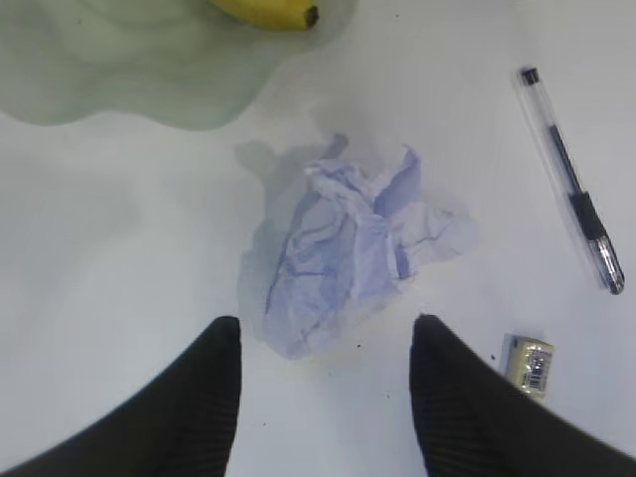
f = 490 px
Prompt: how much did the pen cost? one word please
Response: unknown

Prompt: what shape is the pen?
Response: it's long, thin and straight.

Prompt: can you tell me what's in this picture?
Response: a gripper's two dark fingers reach over a white surface with a crumpled pale sheet, a clear pen with black parts, a small yellowish item and part of a green dish holding something yellow.

Prompt: Which of the paper at (348, 249) and the point at (527, 365) sits nearer to my fingertips?
Response: The paper.

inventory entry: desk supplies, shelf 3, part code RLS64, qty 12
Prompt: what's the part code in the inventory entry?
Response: it's RLS64

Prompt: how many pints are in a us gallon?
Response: 8 pints

